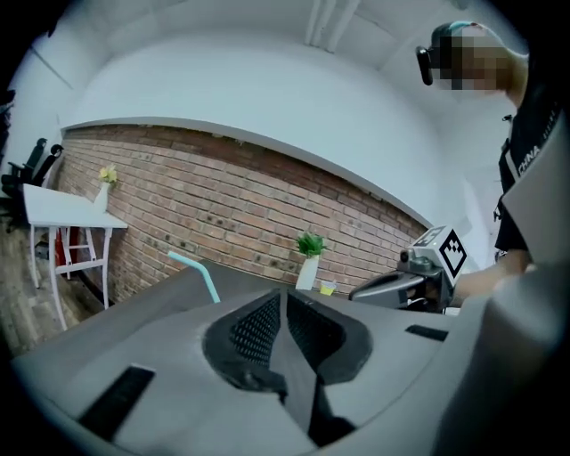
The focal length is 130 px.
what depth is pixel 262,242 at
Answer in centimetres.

around 71.2 centimetres

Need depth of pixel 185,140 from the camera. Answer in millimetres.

around 653 millimetres

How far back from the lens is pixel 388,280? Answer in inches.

around 7.1 inches

